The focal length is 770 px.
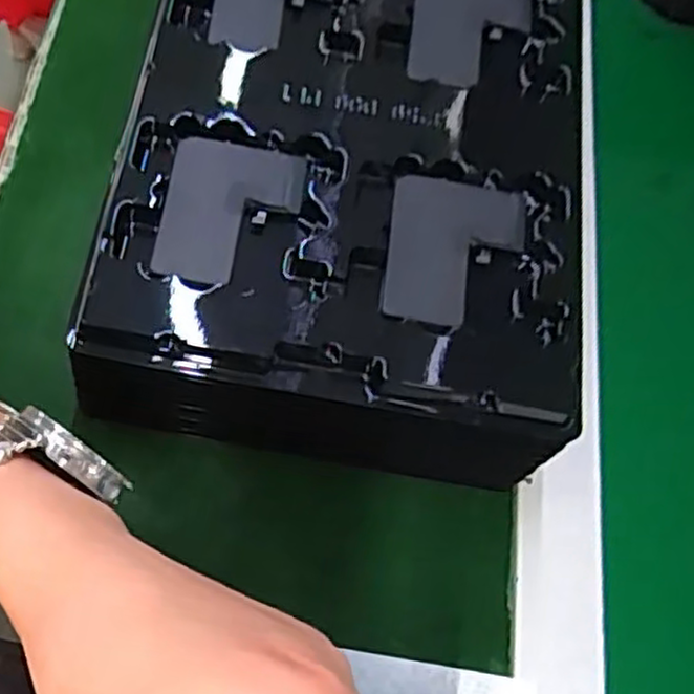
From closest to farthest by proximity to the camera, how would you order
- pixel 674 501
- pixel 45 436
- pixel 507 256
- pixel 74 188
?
pixel 45 436
pixel 507 256
pixel 74 188
pixel 674 501

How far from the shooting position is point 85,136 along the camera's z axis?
45.7 cm

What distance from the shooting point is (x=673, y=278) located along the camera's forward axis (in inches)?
24.77

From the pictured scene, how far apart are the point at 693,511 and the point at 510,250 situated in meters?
0.363

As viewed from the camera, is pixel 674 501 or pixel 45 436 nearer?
pixel 45 436

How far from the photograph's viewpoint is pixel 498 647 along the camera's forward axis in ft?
1.167

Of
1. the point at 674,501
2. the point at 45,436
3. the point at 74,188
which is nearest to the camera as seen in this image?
the point at 45,436

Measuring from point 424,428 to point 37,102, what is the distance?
1.025ft

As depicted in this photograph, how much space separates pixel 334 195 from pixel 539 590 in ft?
0.671

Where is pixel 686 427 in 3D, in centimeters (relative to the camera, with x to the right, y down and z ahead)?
(24.5, 6.7, 64.4)

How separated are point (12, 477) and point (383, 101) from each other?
0.263 metres

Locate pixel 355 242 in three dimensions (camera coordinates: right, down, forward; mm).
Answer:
(1, -43, 362)

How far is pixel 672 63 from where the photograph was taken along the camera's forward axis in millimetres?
597

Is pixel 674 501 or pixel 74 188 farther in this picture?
pixel 674 501

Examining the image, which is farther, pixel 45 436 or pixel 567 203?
pixel 567 203

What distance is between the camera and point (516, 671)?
35.2cm

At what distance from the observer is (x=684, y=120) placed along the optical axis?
0.604m

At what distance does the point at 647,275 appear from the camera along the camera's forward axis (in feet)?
2.083

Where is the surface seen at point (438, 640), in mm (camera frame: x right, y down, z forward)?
(41, 135, 353)

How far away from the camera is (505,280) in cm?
38.0

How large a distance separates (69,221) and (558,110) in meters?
0.248

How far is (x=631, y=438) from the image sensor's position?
65.9 cm

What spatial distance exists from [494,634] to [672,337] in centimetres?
35.2
